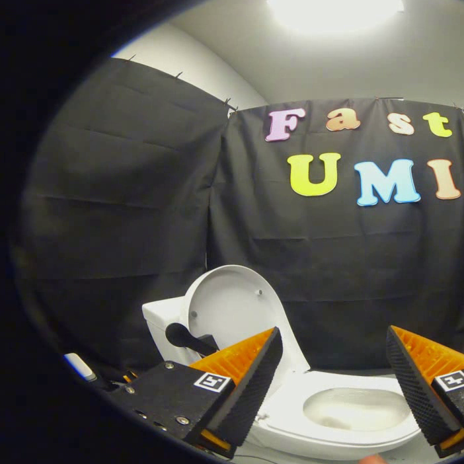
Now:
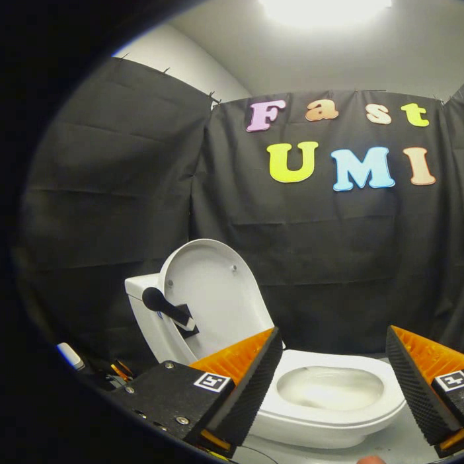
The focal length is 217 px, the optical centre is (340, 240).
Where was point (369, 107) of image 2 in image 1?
[391, 116]
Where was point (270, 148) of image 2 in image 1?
[290, 159]
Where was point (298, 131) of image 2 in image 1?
[319, 141]
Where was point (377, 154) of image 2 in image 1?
[402, 166]
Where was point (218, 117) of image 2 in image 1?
[235, 126]
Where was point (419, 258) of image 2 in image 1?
[444, 274]
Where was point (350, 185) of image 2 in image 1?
[375, 199]
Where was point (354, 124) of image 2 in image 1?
[377, 135]
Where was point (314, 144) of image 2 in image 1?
[337, 155]
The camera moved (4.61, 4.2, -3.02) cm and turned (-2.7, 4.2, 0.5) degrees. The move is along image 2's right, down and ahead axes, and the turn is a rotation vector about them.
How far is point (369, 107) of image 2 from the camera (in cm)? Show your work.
Same point in image 1: (391, 116)
Lens distortion: too large to triangulate
Estimated depth ≈ 129.0 cm
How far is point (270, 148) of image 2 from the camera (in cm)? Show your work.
Same point in image 1: (290, 159)
Lens distortion: too large to triangulate
Estimated depth ≈ 122.0 cm
